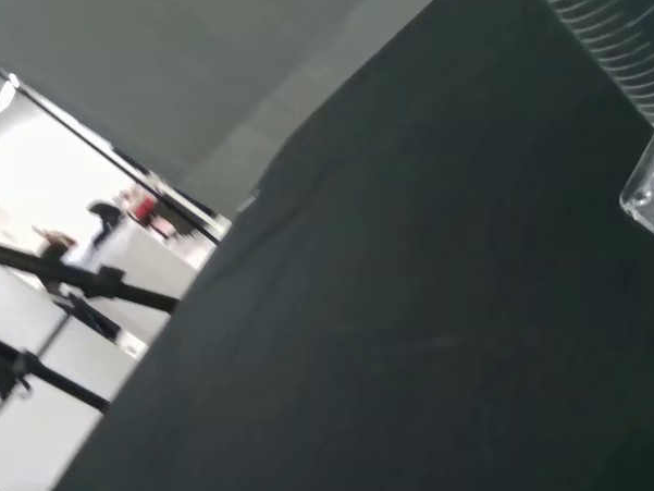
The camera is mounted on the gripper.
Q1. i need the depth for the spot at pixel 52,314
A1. 245.2 centimeters or so.

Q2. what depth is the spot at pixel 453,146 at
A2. Roughly 38.5 centimeters.

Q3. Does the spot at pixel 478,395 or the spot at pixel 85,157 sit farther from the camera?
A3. The spot at pixel 85,157 is deeper.

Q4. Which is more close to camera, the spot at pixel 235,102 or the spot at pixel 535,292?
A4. The spot at pixel 535,292 sits closer.

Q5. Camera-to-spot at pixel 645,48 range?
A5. It's 13.7 centimeters away.

